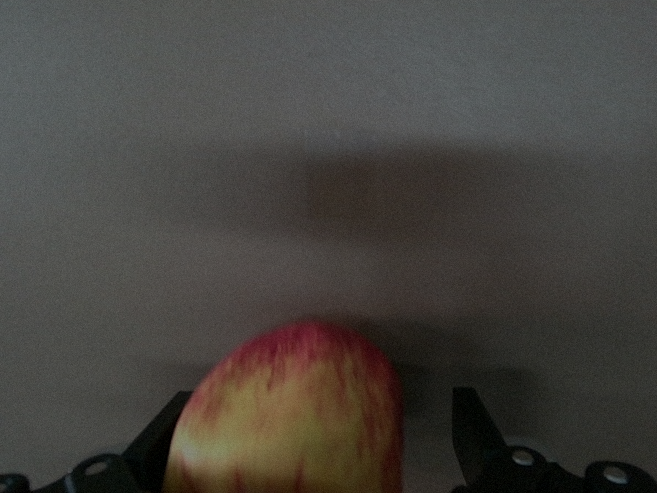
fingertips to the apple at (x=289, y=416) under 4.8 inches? yep
